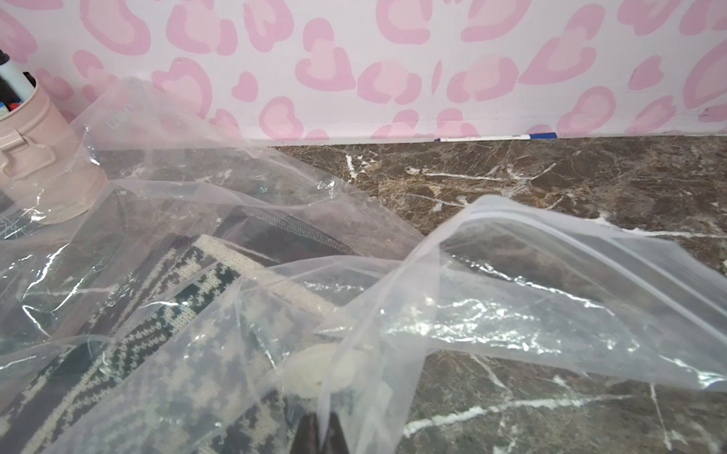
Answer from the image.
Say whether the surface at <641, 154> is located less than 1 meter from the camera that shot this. yes
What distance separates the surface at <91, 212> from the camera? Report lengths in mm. It's about 328 millimeters away.
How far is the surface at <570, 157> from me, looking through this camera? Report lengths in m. It's roughly 0.415 meters from the lens.
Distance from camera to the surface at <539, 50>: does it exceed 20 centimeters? yes
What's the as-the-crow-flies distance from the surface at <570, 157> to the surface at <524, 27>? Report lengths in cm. Straight line: 14.3 centimeters.
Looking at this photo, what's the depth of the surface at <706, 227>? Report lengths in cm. I'd say 35.8 centimeters.
